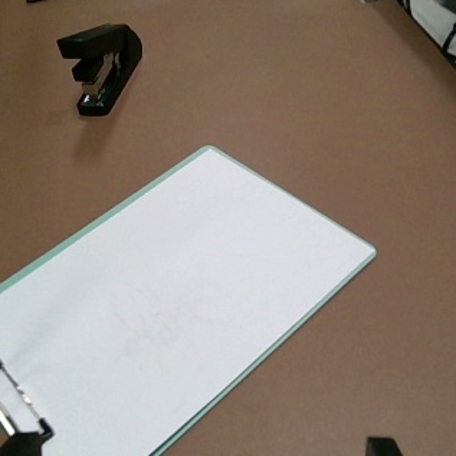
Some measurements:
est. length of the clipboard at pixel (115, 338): 30.5 centimeters
